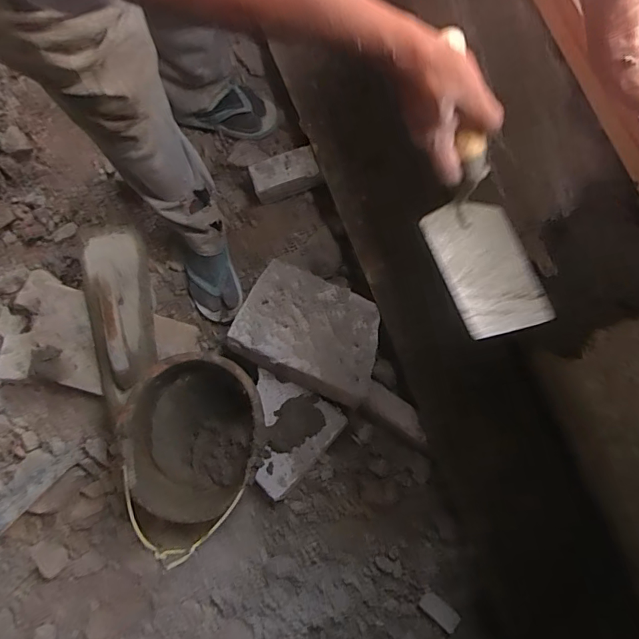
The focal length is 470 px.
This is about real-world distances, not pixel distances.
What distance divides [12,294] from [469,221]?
3.194 feet

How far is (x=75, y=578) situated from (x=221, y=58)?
1036mm

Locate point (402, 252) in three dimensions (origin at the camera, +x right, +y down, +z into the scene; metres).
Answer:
(0.161, -0.129, 0.906)

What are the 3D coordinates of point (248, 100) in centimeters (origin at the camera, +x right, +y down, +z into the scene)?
(-15.4, -47.8, 103.0)

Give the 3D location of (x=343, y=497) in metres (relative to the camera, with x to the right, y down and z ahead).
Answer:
(0.046, 0.341, 0.883)

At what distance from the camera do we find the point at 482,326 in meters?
0.417

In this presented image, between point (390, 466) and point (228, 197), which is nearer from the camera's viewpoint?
point (390, 466)

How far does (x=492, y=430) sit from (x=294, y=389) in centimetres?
37.2

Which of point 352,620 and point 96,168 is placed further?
point 96,168

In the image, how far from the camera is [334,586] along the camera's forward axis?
851 mm

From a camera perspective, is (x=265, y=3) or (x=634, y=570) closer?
(x=265, y=3)

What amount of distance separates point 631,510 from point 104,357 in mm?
939

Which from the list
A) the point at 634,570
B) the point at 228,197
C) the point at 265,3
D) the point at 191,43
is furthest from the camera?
the point at 228,197

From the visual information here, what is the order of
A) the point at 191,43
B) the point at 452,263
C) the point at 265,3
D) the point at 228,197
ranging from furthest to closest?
the point at 228,197
the point at 191,43
the point at 452,263
the point at 265,3

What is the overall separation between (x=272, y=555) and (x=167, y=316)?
1.726ft

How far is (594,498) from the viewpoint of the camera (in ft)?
2.560

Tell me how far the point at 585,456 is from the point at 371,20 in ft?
2.387

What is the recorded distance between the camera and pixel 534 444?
82.7 centimetres

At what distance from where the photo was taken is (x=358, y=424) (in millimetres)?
909

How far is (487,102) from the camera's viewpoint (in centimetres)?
41.1

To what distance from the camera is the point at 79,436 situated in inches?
37.39

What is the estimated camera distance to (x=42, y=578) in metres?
0.894

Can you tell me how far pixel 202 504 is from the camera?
793 millimetres
